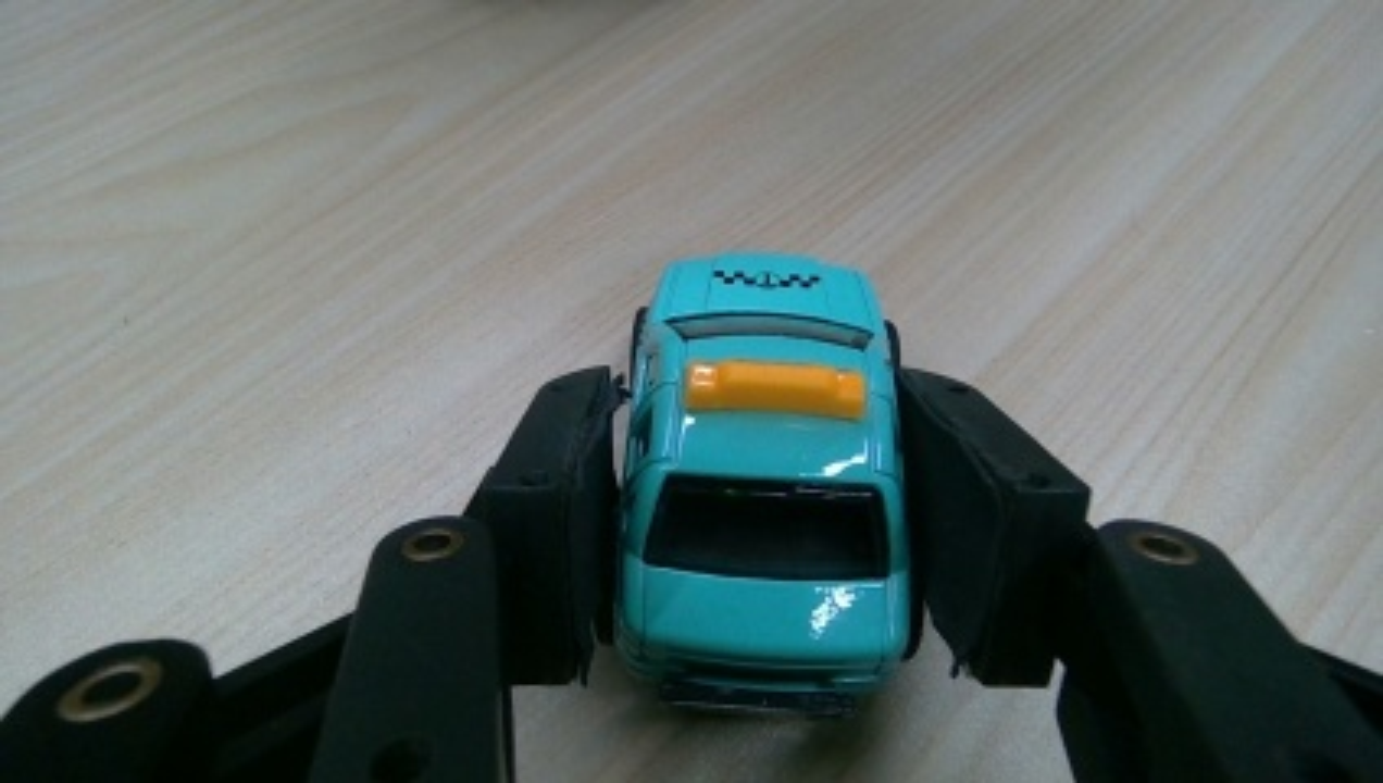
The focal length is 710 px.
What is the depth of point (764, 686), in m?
0.077
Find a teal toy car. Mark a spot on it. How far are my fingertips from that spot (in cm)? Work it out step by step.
Where the fingertips would meet: at (752, 438), depth ≈ 11.4 cm
Teal toy car: at (764, 624), depth ≈ 7.3 cm
Ahead = object depth − fingertip depth = 7.3 − 11.4 = -4.1 cm
Right of the fingertips ≈ -0.2 cm
Down from the fingertips ≈ 1.7 cm
Total distance = √(ahead² + right² + down²) = √((-4.1)² + (-0.2)² + 1.7²) = 4.4 cm
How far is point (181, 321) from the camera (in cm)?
13.0
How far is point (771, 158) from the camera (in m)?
0.151
